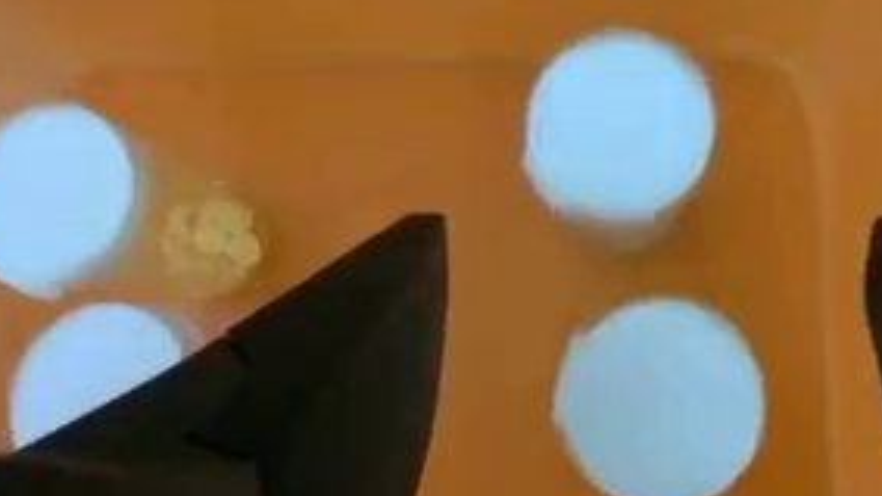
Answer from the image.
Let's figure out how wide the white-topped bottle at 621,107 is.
Just about 1.0 inches.
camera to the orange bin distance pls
Maybe 8.0 inches.
